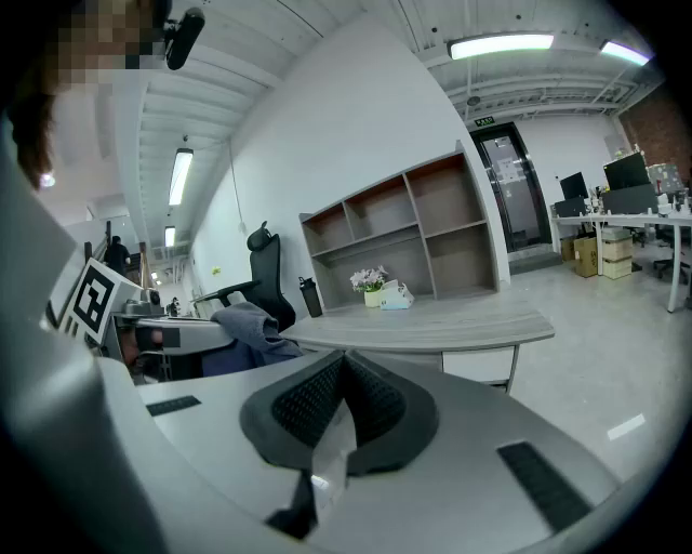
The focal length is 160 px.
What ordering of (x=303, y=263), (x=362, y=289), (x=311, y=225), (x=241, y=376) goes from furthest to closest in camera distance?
(x=303, y=263) > (x=311, y=225) > (x=362, y=289) > (x=241, y=376)

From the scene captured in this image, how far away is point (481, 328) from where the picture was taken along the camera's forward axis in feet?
1.160

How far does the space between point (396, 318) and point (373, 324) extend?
0.294 ft

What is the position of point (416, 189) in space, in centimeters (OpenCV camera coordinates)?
(32.4, -38.4, 67.9)

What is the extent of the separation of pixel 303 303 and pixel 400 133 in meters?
1.266

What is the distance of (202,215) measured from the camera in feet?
7.287

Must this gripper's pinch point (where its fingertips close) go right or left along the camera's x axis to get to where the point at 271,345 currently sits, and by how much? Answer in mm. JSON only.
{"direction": "left", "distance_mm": 66}

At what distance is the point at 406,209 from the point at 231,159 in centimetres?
205.3

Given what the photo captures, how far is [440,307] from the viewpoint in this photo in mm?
558

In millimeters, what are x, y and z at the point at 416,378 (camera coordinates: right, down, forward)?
(35, 53, 69)

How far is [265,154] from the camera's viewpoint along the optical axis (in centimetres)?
114.3

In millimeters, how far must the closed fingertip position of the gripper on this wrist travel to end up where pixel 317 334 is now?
591

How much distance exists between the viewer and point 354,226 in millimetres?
782

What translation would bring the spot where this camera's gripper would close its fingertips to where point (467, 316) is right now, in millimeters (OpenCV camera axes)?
(386, 86, 330)

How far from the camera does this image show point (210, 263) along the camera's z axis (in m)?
2.356

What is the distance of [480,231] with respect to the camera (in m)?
0.580

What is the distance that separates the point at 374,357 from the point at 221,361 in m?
0.163

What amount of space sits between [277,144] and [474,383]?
1590mm

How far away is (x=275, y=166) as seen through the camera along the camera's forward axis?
110.7 cm

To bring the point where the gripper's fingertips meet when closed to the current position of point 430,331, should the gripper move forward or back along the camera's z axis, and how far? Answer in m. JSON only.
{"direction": "forward", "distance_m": 0.331}

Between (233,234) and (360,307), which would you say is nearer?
(360,307)

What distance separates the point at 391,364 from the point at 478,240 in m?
0.771

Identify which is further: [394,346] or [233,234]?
[233,234]

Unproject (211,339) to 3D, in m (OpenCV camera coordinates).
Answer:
(-0.137, 0.068, 0.130)

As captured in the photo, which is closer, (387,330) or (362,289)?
(387,330)

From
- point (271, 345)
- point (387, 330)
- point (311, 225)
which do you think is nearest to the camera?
point (271, 345)

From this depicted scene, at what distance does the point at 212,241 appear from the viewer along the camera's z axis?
6.873 ft
